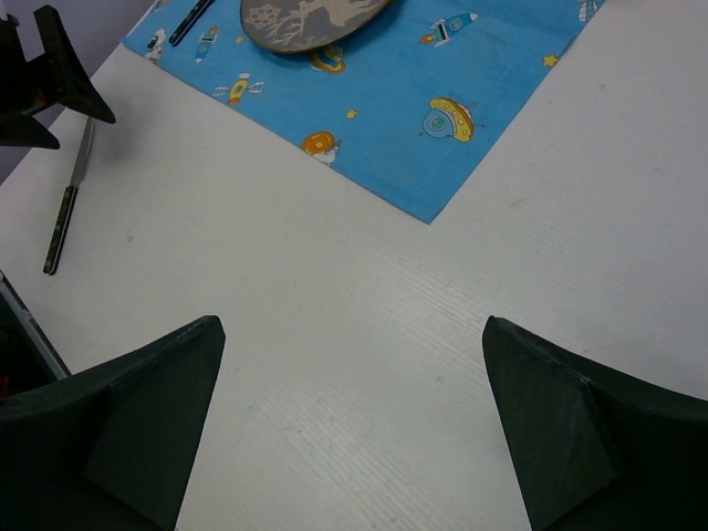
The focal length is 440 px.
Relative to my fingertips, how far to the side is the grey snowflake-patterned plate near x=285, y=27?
Left by 0.075 m.
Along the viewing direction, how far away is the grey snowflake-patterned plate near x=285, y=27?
Around 0.487 m.
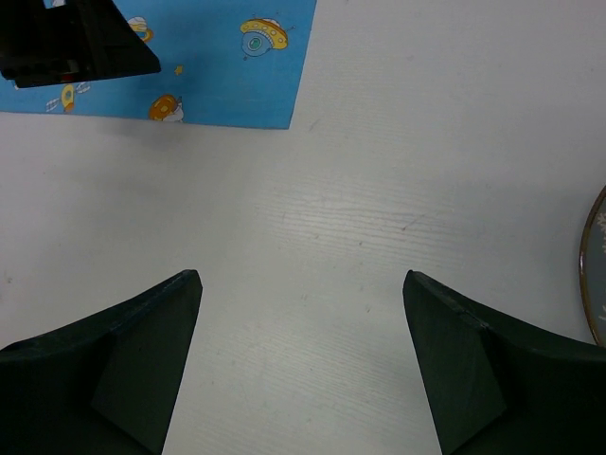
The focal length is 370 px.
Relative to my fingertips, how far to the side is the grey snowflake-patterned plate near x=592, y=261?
Right by 0.184 m.
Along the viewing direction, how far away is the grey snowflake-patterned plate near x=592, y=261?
Around 0.233 m.
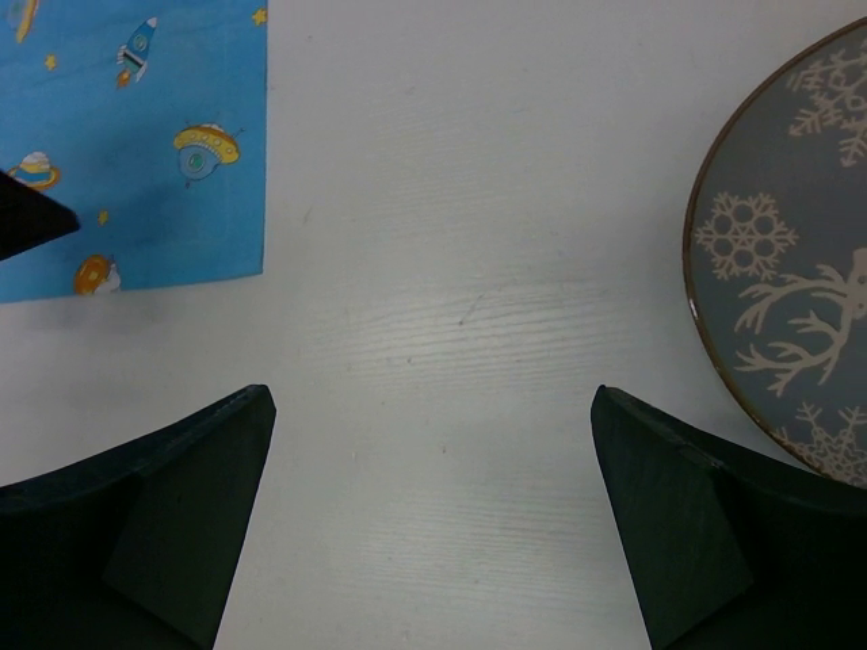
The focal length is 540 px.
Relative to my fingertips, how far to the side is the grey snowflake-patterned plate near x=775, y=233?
Right by 0.154 m.
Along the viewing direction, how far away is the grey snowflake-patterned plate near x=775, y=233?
Around 0.235 m.
